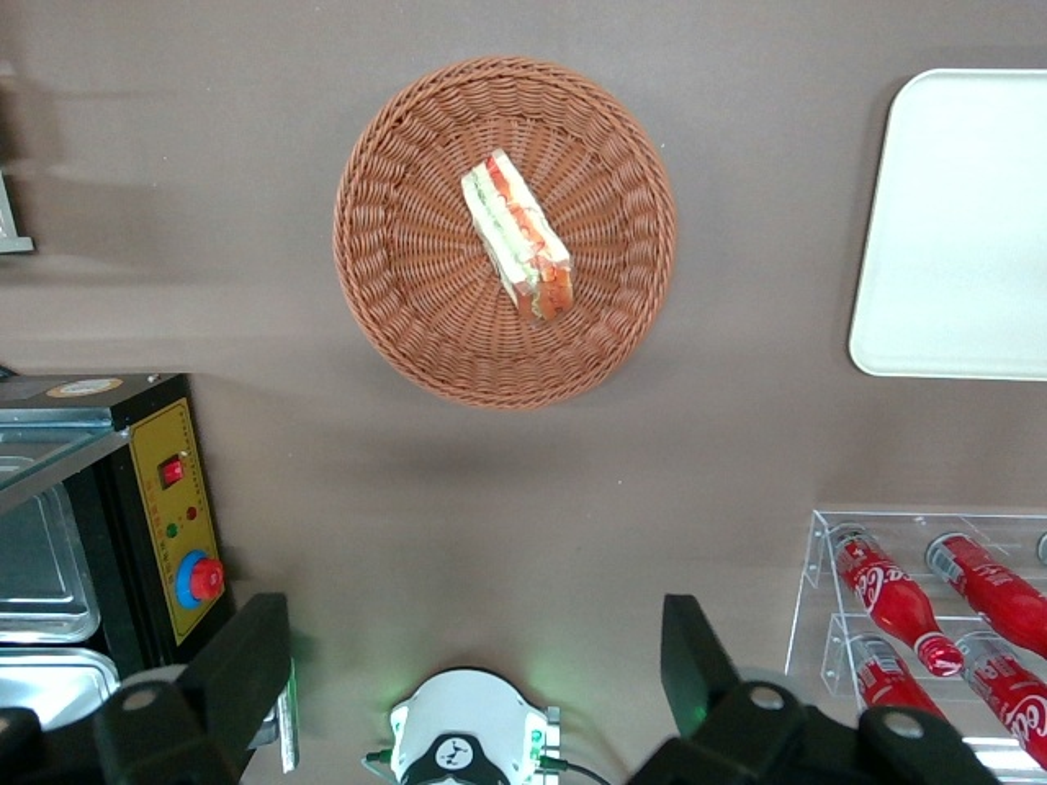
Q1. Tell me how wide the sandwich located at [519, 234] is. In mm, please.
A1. 52 mm, roughly.

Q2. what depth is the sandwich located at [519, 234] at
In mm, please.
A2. It's about 486 mm away.

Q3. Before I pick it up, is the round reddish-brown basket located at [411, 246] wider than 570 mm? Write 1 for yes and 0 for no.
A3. 0

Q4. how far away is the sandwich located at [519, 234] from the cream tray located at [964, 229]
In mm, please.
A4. That's roughly 410 mm.

